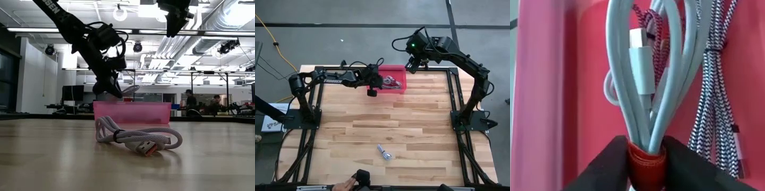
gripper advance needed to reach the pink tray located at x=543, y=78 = 13 centimeters
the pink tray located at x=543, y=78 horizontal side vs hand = left
